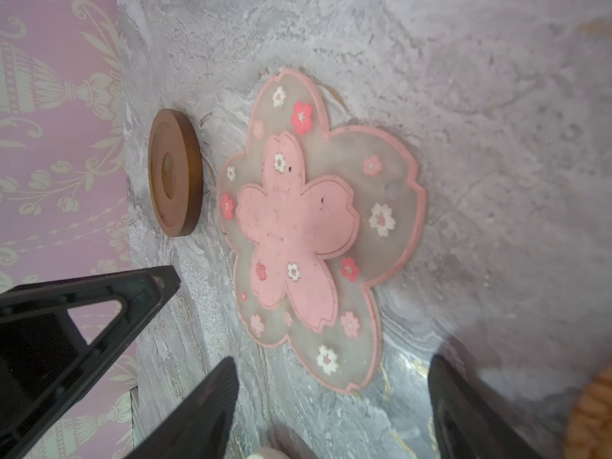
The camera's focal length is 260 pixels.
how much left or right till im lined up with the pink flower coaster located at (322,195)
left by 0.2cm
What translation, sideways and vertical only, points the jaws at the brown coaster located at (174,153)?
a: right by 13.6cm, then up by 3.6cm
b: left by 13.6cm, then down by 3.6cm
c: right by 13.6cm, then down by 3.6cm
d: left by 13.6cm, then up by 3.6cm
d
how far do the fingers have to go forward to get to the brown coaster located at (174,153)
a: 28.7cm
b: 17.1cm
b
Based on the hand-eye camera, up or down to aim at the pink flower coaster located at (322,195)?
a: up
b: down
a
